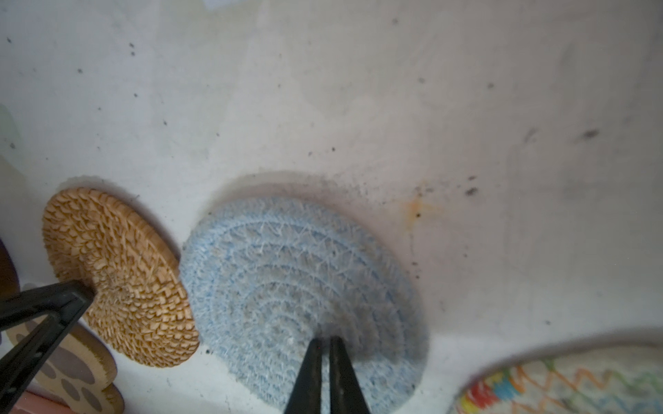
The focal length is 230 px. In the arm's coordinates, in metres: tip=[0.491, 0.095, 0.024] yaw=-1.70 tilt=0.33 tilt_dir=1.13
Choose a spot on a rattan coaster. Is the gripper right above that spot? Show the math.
Rattan coaster: at (104, 249)
Spot straight below the gripper: (328, 335)
Offset right in the image ~ -0.118 m
Offset up in the image ~ 0.025 m
Image right, in the arm's axes = (cos(yaw), sin(yaw)) = (cos(-1.70), sin(-1.70)) = (-0.129, -0.992)
Image up, in the arm's axes = (-sin(yaw), cos(yaw)) = (0.992, -0.129)
Move = offset right * image right + offset up * image up = -0.118 * (-0.129, -0.992) + 0.025 * (0.992, -0.129) = (0.040, 0.114) m
Target = tip + move = (0.491, 0.095) + (0.040, 0.114) = (0.531, 0.209) m
Length of the move = sqrt(0.040**2 + 0.114**2) = 0.121 m
Lined up (within 0.02 m)? 0.121 >= 0.02, so no
